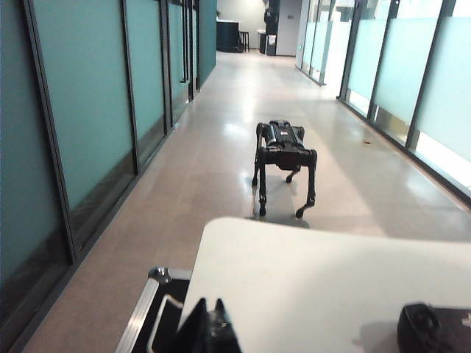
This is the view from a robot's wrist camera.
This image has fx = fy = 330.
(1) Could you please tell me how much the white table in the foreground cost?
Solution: I'm sorry, but the photo can't show how much the table cost.
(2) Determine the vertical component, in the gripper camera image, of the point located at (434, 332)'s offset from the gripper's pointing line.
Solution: down: 252 mm
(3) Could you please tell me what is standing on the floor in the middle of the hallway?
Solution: A black four-legged robot
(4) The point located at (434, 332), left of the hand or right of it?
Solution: right
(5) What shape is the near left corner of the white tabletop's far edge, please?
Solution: That corner of the tabletop is rounded.
